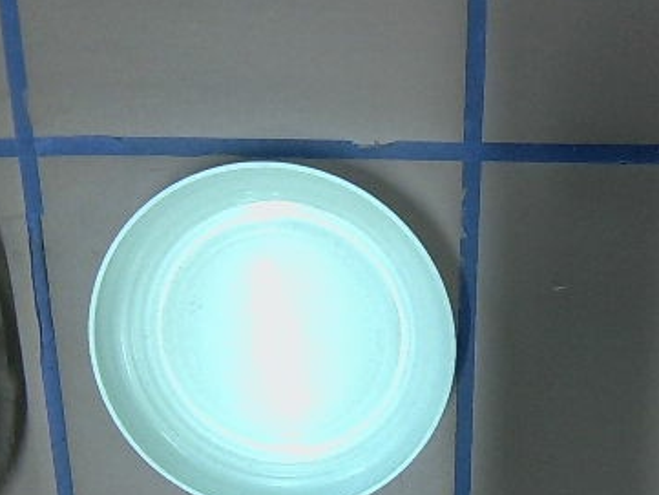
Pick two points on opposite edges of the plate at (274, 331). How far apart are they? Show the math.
Physical size ≈ 19.5 cm
Edges: (90, 338), (453, 338)
Size in the image = 453 − 90 = 363 px
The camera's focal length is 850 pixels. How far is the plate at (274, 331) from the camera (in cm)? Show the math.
Distance = focal length × physical size ÷ size in the image = 850 × 19.5 ÷ 363 = 45.7 cm
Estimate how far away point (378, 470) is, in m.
0.480
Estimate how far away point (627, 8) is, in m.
0.430
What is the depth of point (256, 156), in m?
0.453
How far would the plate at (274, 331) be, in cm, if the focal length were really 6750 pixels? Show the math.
Distance = focal length × physical size ÷ size in the image = 6750 × 19.5 ÷ 363 = 362.6 cm
